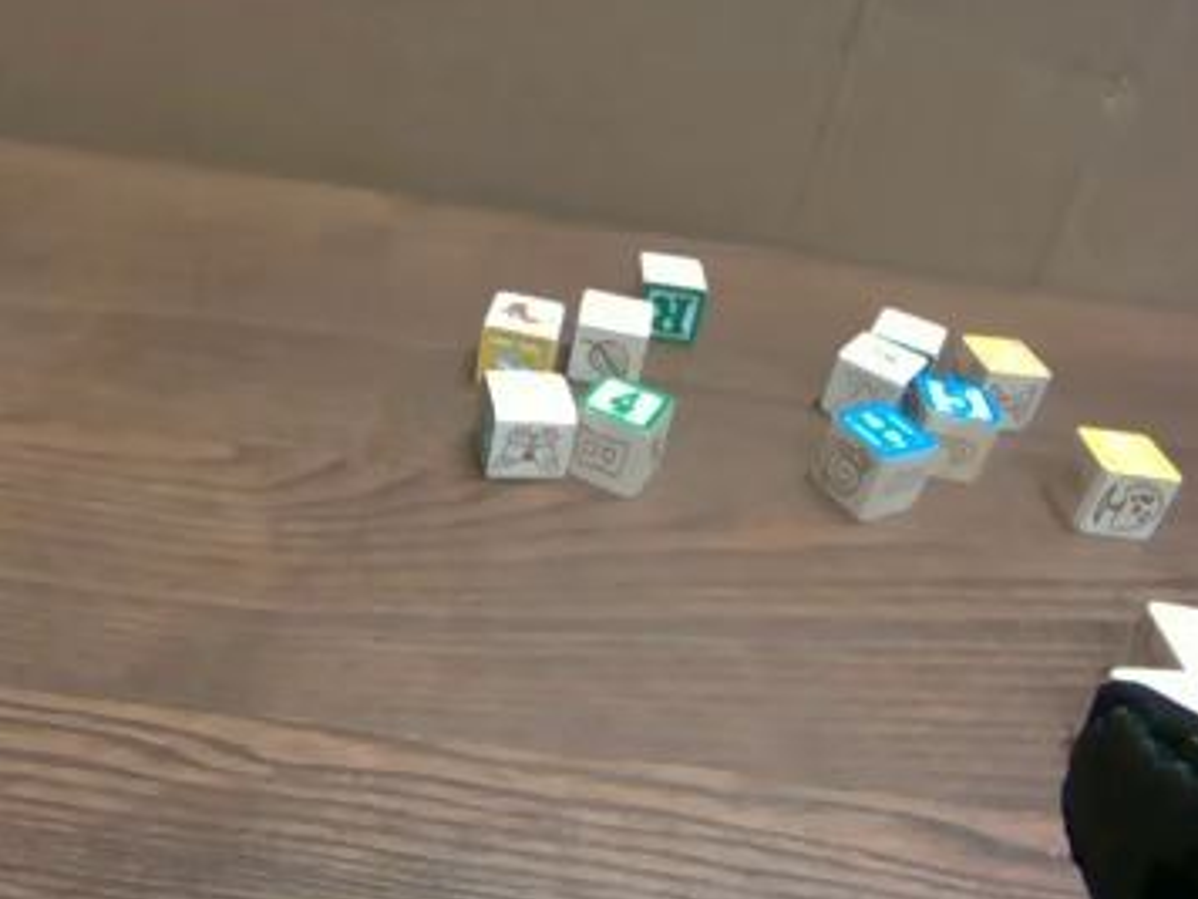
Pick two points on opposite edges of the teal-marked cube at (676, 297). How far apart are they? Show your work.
Actual size ≈ 3.9 cm
Opposite edges: (676, 257), (676, 341)
Size in pixels = 341 - 257 = 84 px
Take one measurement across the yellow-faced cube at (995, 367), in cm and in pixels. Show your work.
Actual size ≈ 4.4 cm
Opposite edges: (963, 335), (1037, 409)
Size in pixels = √((1037 - 963)² + (409 - 335)²) = 105 px
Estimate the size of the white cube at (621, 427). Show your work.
Actual size ≈ 3.9 cm
Opposite edges: (602, 485), (635, 386)
Size in pixels = √((635 - 602)² + (485 - 386)²) = 104 px
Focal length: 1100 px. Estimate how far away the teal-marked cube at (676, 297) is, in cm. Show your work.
Depth = focal length × actual size / size in pixels = 1100 × 3.9 / 84 = 51.1 cm
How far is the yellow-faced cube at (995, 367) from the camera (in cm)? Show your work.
Depth = focal length × actual size / size in pixels = 1100 × 4.4 / 105 = 46.1 cm
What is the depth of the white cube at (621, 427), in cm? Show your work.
Depth = focal length × actual size / size in pixels = 1100 × 3.9 / 104 = 41.2 cm
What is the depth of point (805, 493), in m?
0.42
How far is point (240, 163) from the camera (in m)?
0.64
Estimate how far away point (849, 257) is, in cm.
63.6
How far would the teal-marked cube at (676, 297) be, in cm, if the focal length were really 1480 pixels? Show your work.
Depth = focal length × actual size / size in pixels = 1480 × 3.9 / 84 = 68.7 cm
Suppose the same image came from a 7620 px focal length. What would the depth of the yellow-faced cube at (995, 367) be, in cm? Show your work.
Depth = focal length × actual size / size in pixels = 7620 × 4.4 / 105 = 319.3 cm
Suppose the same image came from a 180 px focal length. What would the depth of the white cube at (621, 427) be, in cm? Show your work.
Depth = focal length × actual size / size in pixels = 180 × 3.9 / 104 = 6.8 cm
